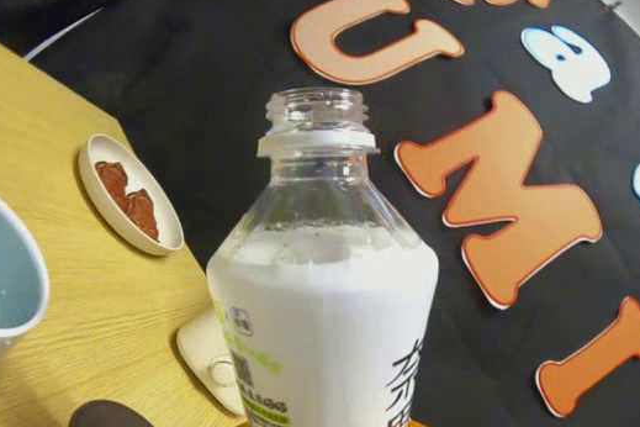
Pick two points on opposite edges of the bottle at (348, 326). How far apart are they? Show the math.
Real size: about 4.9 cm
Edge pixels: (231, 356), (430, 306)
Size in the image = sqrt((430 - 231)^2 + (356 - 306)^2) = 205 px
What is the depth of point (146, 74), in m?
0.682
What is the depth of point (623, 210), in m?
0.639
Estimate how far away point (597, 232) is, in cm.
62.2
